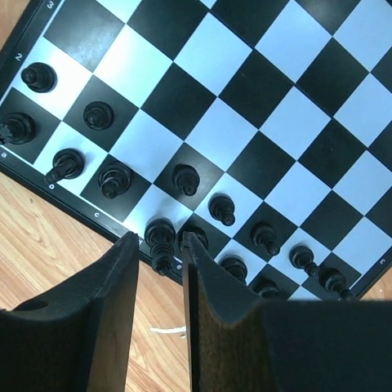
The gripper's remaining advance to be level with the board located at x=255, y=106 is 3 inches.
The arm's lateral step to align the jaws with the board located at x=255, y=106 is 2 inches right.
